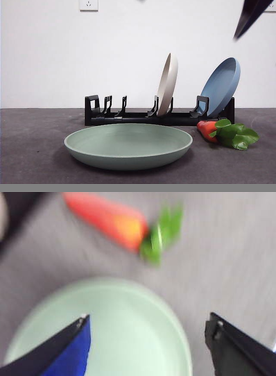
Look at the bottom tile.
Input: Before grasping the green plate at (110,351), should you move the gripper right?
[A] No
[B] Yes
Output: [A] No
Input: would 10 cm of forward travel leave the gripper short of the green plate at (110,351)
[A] Yes
[B] No
Output: [A] Yes
Input: how far is the green plate at (110,351) off the gripper line vertically in the hand cam
[A] up: 15 cm
[B] down: 15 cm
Output: [B] down: 15 cm
